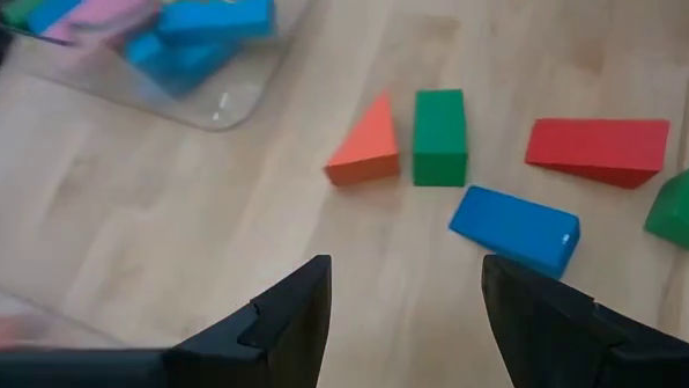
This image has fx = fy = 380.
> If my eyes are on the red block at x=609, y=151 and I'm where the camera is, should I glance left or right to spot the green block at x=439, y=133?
left
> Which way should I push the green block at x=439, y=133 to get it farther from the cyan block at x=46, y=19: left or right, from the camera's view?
right
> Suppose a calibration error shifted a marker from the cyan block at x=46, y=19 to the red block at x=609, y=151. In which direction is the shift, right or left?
right
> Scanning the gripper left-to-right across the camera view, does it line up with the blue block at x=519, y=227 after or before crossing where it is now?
after
